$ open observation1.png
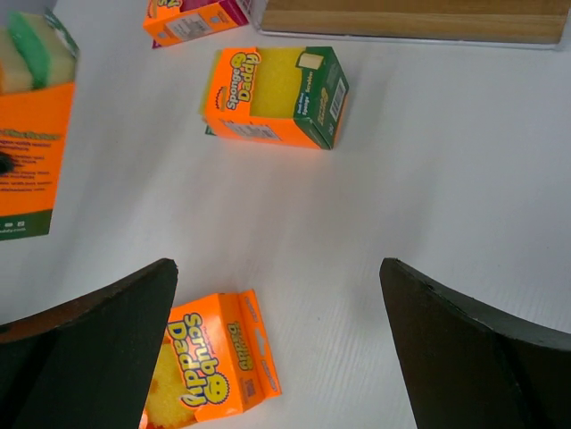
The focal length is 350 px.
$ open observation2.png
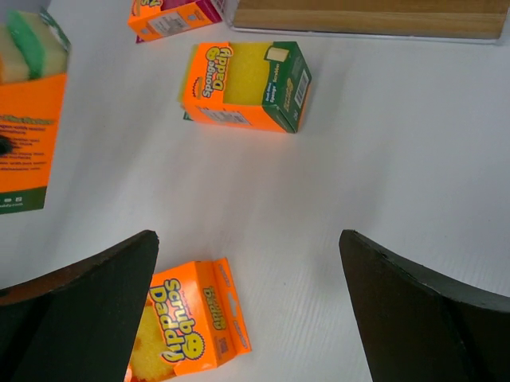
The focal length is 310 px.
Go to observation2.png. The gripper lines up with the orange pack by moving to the left.
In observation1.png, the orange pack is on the left.
